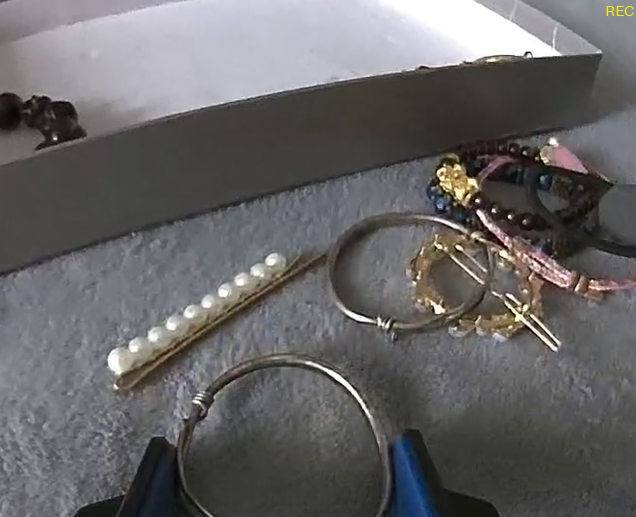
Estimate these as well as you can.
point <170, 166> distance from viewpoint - 16 centimeters
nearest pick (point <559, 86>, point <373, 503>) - point <373, 503>
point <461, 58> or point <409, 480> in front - point <409, 480>
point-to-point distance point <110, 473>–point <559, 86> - 21 centimeters
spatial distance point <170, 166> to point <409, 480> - 10 centimeters
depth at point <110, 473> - 11 centimeters
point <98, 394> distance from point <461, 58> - 24 centimeters
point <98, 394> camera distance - 13 centimeters
